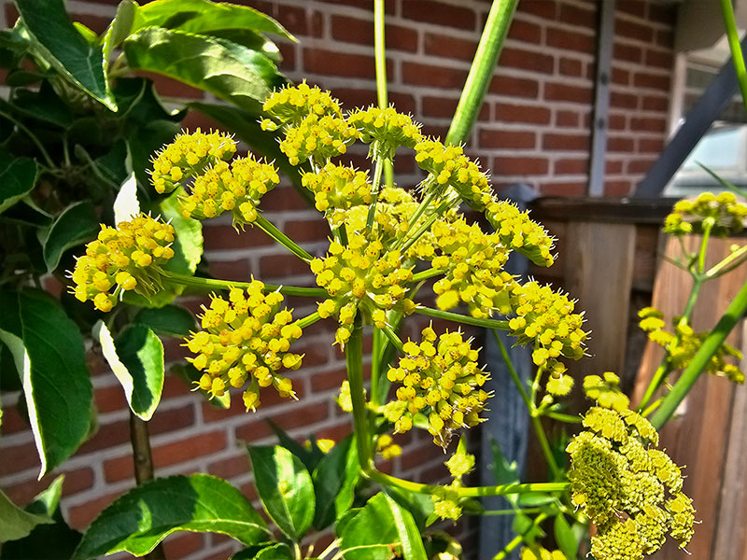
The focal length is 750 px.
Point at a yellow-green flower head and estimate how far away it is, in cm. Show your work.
Pixel: (246, 344)
Endpoints: (220, 396), (263, 284)
Apparent size = √((263 - 220)² + (396 - 284)²) = 120 px
True size ≈ 3.9 cm
Distance from the camera = focal length · true size / apparent size = 750 · 3.9 / 120 = 24.4 cm
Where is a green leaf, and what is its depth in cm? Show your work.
Pixel: (205, 64)
Endpoints: (125, 40), (280, 83)
Apparent size = √((280 - 125)² + (83 - 40)²) = 161 px
True size ≈ 7.5 cm
Distance from the camera = focal length · true size / apparent size = 750 · 7.5 / 161 = 34.9 cm
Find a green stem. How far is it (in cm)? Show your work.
Pixel: (232, 284)
Endpoints: (167, 278), (328, 295)
Apparent size = √((328 - 167)² + (295 - 278)²) = 162 px
True size ≈ 5.5 cm
Distance from the camera = focal length · true size / apparent size = 750 · 5.5 / 162 = 25.5 cm
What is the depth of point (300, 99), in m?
0.281
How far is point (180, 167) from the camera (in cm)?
28.1
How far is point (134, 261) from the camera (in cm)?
25.1
